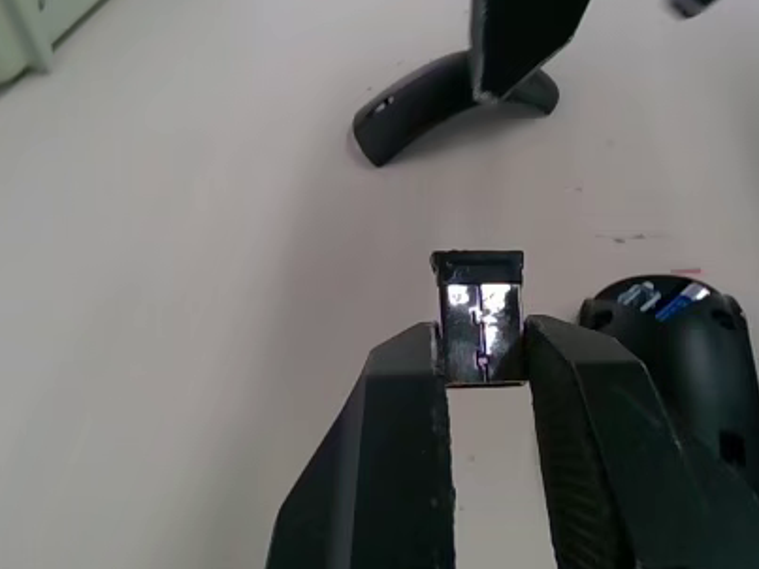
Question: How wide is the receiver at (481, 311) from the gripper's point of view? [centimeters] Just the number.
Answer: 1.1

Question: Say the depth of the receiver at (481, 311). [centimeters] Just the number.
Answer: 9.8

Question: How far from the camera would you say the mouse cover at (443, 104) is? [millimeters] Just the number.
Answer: 376

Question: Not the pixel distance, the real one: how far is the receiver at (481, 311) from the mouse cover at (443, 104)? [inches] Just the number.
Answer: 11.6

